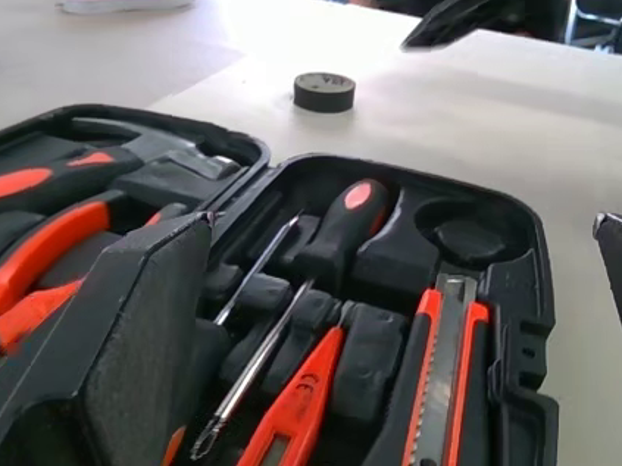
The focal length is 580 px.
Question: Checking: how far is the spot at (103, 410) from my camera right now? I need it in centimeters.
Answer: Approximately 6.5 cm.

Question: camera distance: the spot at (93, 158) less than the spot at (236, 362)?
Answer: no

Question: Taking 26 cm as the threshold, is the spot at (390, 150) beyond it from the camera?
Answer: yes

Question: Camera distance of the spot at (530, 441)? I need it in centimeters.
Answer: About 17.6 cm.

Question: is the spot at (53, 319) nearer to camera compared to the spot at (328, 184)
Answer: yes

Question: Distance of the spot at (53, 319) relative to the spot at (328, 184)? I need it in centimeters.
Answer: I'd say 26.3 cm.

